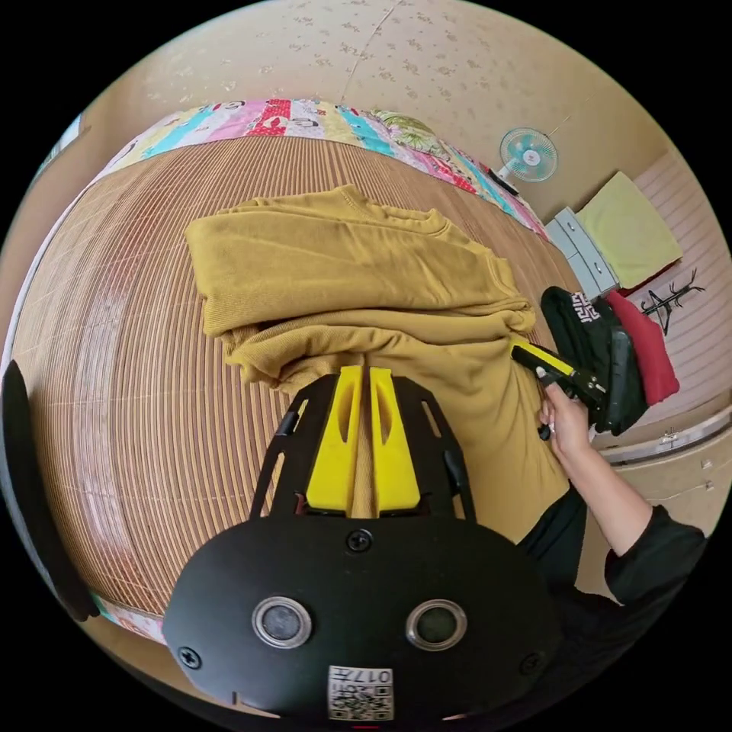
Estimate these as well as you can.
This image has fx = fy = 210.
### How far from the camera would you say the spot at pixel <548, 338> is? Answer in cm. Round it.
48 cm

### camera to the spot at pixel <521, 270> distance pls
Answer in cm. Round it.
55 cm

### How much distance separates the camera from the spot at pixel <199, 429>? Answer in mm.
167 mm

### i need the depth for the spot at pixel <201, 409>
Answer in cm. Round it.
17 cm

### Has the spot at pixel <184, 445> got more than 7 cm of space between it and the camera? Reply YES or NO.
YES

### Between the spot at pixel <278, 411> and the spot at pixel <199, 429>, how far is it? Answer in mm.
85 mm

